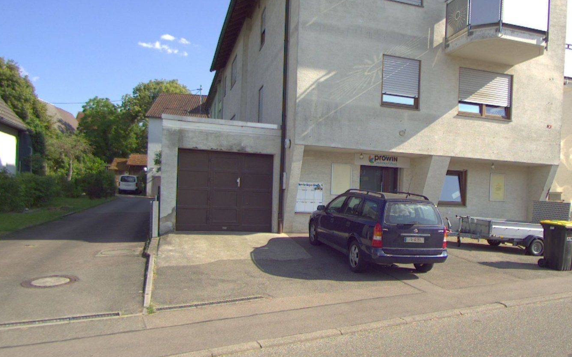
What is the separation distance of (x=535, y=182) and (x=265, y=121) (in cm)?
926

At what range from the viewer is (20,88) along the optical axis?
32.8 meters

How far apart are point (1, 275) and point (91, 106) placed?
247 feet

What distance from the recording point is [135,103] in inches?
2657

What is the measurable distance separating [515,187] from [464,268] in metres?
7.18

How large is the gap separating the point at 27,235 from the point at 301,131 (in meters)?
7.42

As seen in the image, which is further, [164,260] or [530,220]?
[530,220]

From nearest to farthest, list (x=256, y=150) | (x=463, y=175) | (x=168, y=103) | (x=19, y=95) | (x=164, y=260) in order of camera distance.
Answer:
(x=164, y=260), (x=256, y=150), (x=463, y=175), (x=19, y=95), (x=168, y=103)

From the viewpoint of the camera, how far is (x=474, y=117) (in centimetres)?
1235

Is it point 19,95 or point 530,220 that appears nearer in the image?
point 530,220

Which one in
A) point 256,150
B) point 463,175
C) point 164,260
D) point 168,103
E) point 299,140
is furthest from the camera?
point 168,103

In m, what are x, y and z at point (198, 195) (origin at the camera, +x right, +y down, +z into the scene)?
(-2.34, 0.44, 11.56)

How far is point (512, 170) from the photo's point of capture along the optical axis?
13.9 m

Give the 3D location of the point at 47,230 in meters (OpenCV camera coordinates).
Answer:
(-6.51, 1.39, 12.00)

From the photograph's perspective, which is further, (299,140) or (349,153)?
(349,153)

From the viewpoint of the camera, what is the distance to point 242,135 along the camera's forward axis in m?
11.6

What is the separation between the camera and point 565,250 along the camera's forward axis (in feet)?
30.0

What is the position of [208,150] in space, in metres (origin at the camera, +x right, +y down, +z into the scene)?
(-2.08, -0.72, 11.65)

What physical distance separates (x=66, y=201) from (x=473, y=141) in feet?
61.2

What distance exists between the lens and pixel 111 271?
7.02 metres

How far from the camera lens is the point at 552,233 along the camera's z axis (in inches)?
362

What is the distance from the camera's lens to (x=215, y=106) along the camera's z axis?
28.2 metres

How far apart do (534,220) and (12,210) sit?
17.4m
